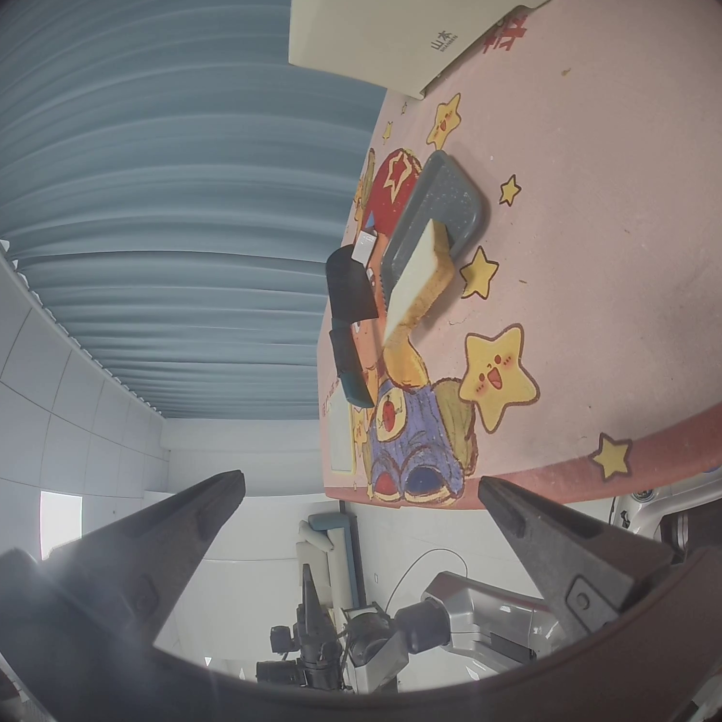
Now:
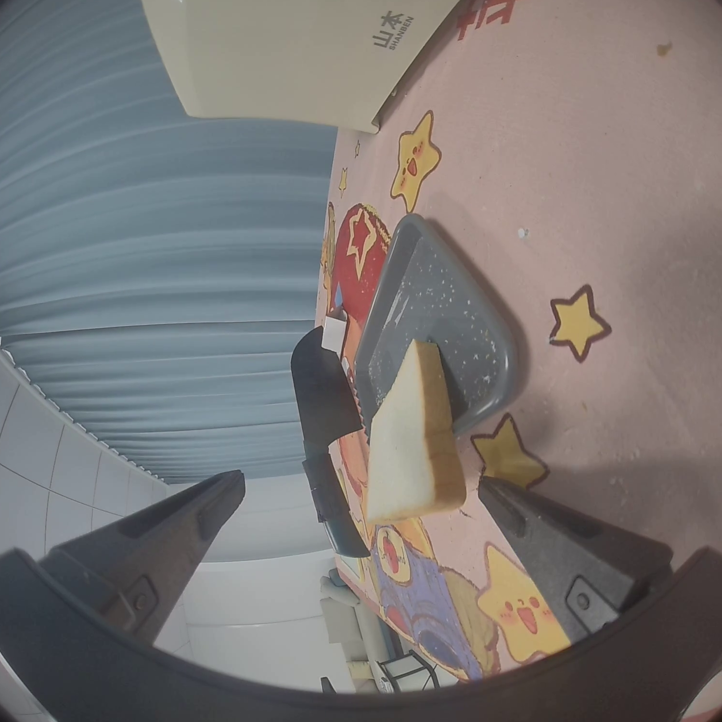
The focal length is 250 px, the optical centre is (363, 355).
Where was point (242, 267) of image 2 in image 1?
[270, 204]
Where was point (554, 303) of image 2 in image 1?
[502, 186]
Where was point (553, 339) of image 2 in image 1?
[501, 201]
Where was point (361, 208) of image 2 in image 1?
[401, 151]
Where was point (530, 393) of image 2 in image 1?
[489, 229]
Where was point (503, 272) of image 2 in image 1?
[481, 177]
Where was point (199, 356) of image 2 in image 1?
[215, 287]
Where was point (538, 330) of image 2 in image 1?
[495, 200]
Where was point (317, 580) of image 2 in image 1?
[297, 523]
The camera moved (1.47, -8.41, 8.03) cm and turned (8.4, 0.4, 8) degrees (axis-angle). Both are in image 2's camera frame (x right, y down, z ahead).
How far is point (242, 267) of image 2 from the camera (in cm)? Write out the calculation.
Same point in image 1: (270, 204)
Lens distortion: too large to triangulate
Depth ≈ 94.2 cm
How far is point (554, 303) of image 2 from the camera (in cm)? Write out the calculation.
Same point in image 1: (502, 186)
Lens distortion: too large to triangulate
Depth ≈ 6.3 cm
